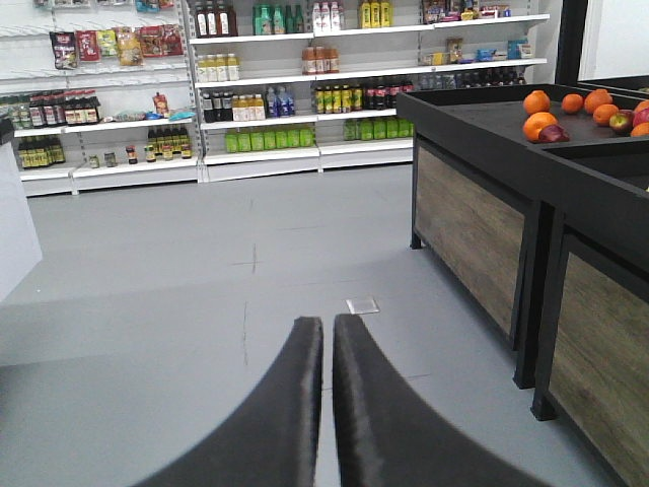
[request] Checking: how far is the point at (398, 320) from my camera right now?
A. 4.16m B. 2.84m C. 6.10m D. 1.93m
[reply] D. 1.93m
[request] What depth would a depth sensor at the camera report for the point at (177, 82)?
A. 4.05m B. 2.78m C. 1.90m
[reply] A. 4.05m
[request] dist the point at (398, 320) to the point at (178, 24)?
A. 1.43m B. 0.31m C. 0.66m D. 3.08m
[reply] D. 3.08m
[request] Estimate the camera's range to the point at (241, 321).
A. 3.03m B. 1.99m
[reply] B. 1.99m
[request] i need the depth for the point at (178, 24)
A. 1.79m B. 0.82m C. 3.90m
[reply] C. 3.90m
